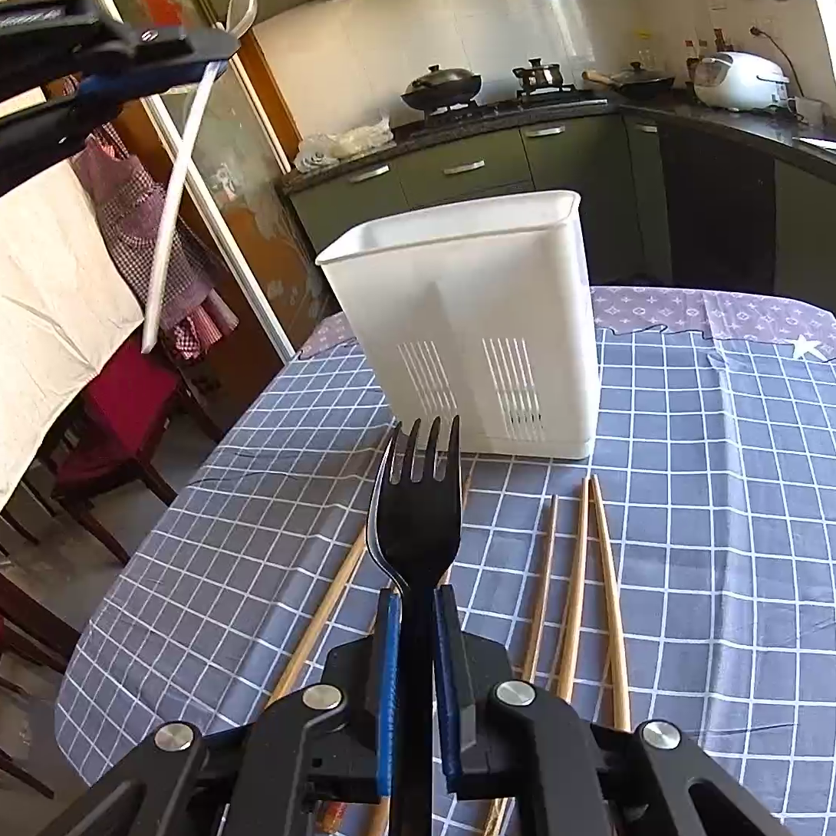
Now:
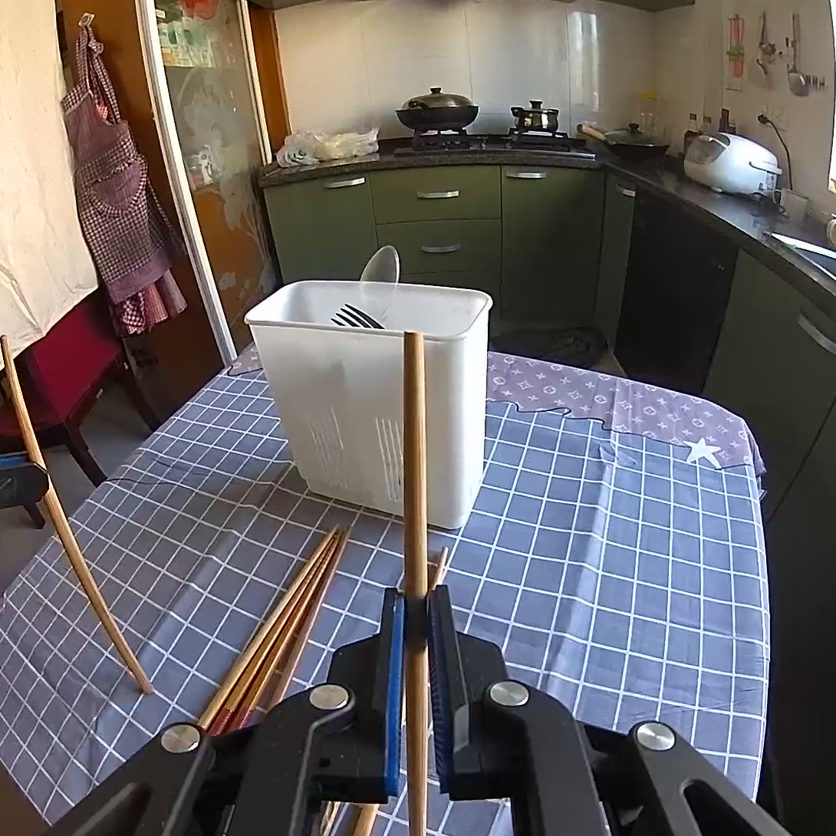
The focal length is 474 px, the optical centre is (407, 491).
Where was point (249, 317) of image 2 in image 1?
[321, 259]
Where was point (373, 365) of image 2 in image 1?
[471, 276]
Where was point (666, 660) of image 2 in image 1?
[831, 561]
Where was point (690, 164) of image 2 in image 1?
[701, 88]
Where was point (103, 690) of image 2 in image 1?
[209, 703]
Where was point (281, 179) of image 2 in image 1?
[305, 183]
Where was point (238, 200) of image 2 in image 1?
[267, 211]
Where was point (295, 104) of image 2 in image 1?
[299, 111]
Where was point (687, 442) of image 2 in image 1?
[788, 340]
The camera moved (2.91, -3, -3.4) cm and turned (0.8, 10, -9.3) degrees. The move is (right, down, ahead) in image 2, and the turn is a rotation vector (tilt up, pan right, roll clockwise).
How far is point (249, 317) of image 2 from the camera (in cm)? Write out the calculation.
Same point in image 1: (321, 259)
Lens distortion: too large to triangulate
Estimated depth ≈ 26.4 cm
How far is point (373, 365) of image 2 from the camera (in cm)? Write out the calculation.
Same point in image 1: (471, 276)
Lens distortion: too large to triangulate
Estimated depth ≈ 25.1 cm
